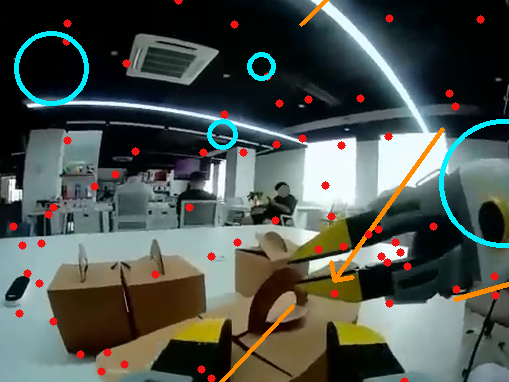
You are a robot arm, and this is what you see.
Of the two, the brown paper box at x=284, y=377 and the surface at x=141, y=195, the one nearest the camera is the brown paper box at x=284, y=377.
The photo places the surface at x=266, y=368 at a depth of 0.09 m.
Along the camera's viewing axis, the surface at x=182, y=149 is 5.74 m out.
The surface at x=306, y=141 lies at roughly 5.30 m from the camera.
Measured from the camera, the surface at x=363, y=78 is 2.62 m away.
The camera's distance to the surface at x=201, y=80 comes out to 2.94 m.
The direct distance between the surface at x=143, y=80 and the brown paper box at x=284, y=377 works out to 3.52 m.
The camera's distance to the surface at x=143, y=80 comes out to 2.68 m.
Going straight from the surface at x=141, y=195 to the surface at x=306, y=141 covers 4.03 m.
